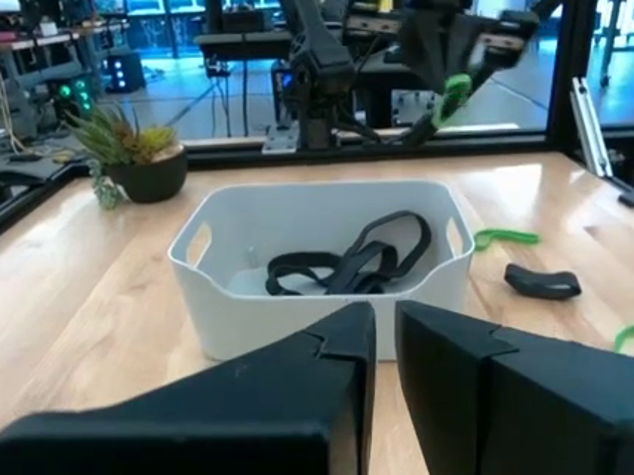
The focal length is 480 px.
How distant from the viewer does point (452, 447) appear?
0.249 feet

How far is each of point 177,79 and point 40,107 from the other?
1.092 meters

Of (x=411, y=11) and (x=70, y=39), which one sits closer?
(x=411, y=11)

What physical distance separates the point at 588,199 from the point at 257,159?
0.435 meters

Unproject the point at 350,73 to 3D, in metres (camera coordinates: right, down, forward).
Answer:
(0.047, -0.228, 0.663)

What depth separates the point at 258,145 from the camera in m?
0.741

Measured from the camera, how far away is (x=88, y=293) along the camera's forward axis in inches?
16.73

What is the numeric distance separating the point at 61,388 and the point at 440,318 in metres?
0.314

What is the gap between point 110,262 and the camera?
1.550ft

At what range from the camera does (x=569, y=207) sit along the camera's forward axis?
1.703ft

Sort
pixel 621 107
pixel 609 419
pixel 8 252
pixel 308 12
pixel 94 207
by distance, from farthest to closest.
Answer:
pixel 621 107, pixel 308 12, pixel 94 207, pixel 8 252, pixel 609 419

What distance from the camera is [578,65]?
642mm

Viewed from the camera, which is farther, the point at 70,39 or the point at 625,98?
the point at 70,39

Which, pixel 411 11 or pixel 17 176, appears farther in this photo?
pixel 17 176

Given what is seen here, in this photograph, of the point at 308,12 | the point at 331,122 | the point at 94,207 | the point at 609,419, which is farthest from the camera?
the point at 331,122

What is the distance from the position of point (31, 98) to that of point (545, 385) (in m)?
4.465

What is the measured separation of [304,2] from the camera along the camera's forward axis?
0.642 meters

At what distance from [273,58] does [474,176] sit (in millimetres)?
735

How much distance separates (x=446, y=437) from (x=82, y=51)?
4.628 m

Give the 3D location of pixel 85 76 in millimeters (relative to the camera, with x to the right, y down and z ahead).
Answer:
(-1914, -1335, 3999)

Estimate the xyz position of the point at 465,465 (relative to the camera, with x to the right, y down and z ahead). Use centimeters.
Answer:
(2.3, 3.5, 7.2)

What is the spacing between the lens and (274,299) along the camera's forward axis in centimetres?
29.7

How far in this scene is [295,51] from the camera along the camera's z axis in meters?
0.661
